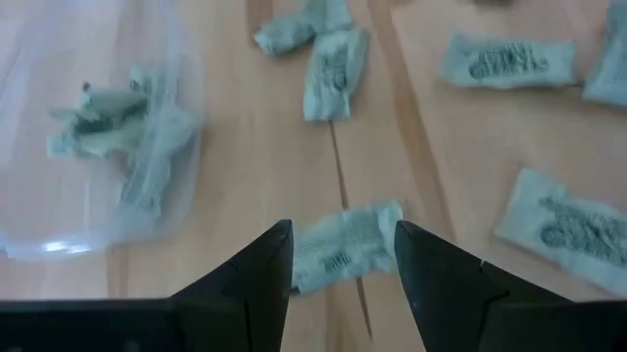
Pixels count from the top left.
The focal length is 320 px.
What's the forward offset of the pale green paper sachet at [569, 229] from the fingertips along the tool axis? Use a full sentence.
Moving straight along its axis, the tool tip reaches the level of the pale green paper sachet at [569, 229] after 1.3 centimeters.

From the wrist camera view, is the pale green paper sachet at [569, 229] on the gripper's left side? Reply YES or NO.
NO.

